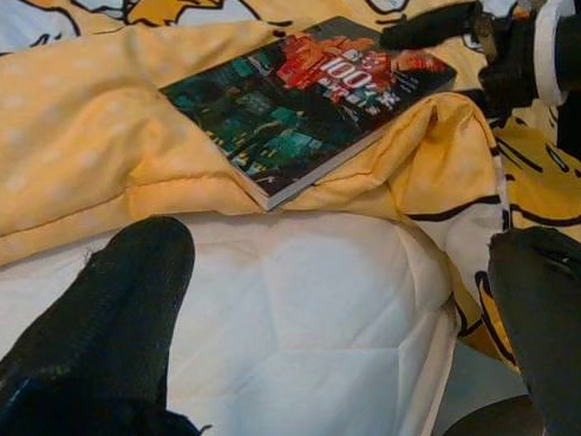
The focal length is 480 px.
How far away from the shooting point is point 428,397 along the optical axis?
342 millimetres

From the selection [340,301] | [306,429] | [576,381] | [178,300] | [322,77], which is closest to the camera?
[576,381]

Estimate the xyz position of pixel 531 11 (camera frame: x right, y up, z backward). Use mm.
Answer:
(152, 130, -296)

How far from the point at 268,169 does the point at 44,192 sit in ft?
0.450

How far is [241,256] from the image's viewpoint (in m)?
0.319

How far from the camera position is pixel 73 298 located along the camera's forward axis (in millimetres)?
70

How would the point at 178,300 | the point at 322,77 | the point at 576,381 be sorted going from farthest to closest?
the point at 322,77 → the point at 178,300 → the point at 576,381

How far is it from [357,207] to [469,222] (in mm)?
77

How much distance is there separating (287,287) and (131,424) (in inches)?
9.51

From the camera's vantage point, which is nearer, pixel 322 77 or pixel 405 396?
pixel 405 396

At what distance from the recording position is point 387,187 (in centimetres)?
35.2

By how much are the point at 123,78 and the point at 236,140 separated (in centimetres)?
9.2

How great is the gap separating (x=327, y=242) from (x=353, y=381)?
0.092 m

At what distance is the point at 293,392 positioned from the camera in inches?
10.85

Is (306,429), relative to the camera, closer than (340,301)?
Yes

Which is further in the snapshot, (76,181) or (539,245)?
(76,181)

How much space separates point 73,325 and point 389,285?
0.286 metres

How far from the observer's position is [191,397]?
0.262 m

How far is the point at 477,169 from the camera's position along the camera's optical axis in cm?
30.2

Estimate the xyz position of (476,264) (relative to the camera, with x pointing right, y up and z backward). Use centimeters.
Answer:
(12.4, -3.1, -31.9)

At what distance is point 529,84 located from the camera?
0.973 feet

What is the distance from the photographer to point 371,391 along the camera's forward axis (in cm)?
29.6

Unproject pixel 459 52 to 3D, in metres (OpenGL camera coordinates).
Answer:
(0.174, 0.169, -0.486)
